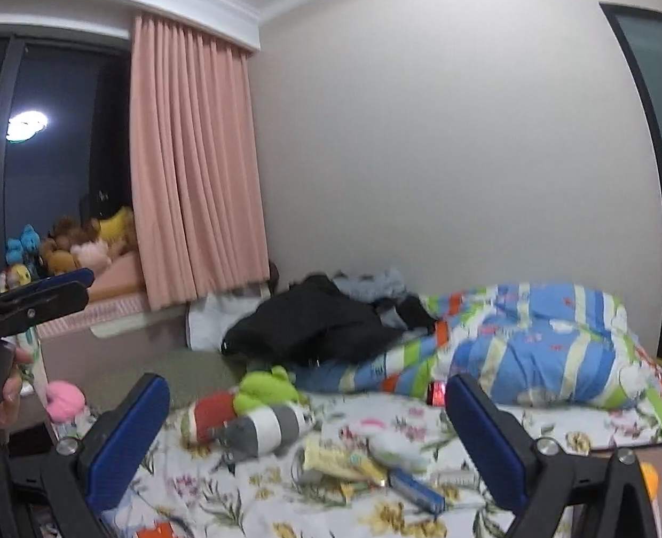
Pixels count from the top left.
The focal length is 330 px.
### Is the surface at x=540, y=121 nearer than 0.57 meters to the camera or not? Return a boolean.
False

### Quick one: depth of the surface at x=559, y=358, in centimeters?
Looks like 68.7 centimeters.

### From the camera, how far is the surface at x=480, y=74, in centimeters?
About 123.9 centimeters.

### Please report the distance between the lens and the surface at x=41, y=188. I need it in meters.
Somewhere near 1.043 meters.

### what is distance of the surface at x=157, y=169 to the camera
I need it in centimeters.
Estimated at 126.1 centimeters.

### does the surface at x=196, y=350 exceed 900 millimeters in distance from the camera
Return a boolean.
True

